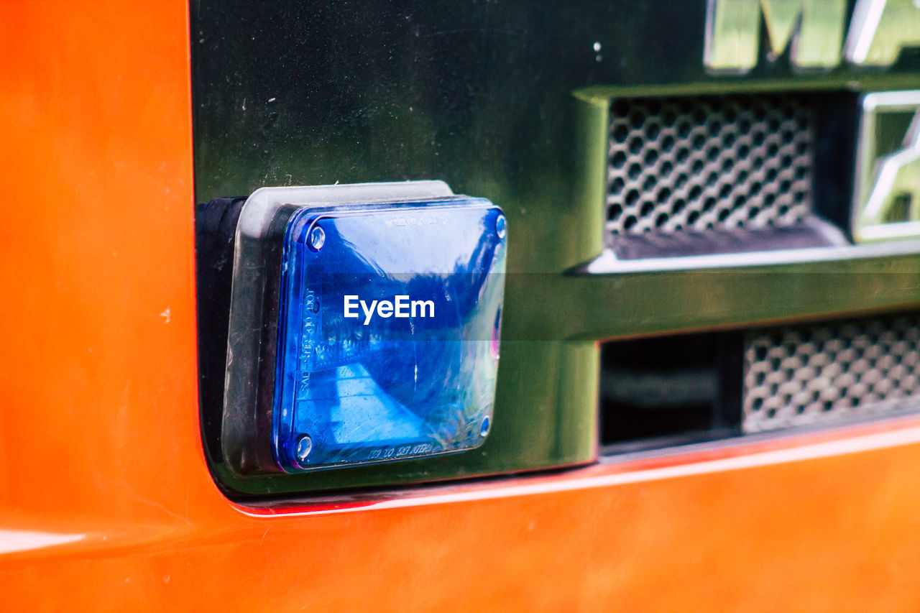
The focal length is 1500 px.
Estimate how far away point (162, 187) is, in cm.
90.4
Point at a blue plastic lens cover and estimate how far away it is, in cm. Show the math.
Pixel: (388, 331)
Edge pixels: (329, 466), (447, 199)
Size in the image = √((447 − 329)² + (466 − 199)²) = 292 px
Real size ≈ 18.4 cm
Distance = focal length × real size ÷ size in the image = 1500 × 18.4 ÷ 292 = 94.5 cm
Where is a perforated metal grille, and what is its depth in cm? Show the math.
Pixel: (709, 162)
Edge pixels: (609, 171), (811, 154)
Size in the image = √((811 − 609)² + (171 − 154)²) = 203 px
Real size ≈ 15.4 cm
Distance = focal length × real size ÷ size in the image = 1500 × 15.4 ÷ 203 = 113.8 cm
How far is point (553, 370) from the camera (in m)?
1.061
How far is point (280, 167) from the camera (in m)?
0.943
